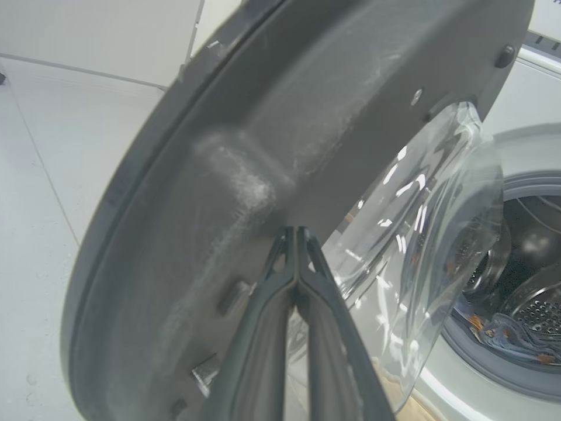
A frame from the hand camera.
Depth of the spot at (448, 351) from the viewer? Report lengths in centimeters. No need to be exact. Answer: 48 cm
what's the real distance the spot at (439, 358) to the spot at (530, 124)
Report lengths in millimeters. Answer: 408 mm
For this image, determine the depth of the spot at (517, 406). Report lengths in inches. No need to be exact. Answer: 16 in
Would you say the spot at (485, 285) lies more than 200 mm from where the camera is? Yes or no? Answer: yes
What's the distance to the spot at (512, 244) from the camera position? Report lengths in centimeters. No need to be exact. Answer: 47 cm
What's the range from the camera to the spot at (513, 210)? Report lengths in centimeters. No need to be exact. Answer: 45 cm
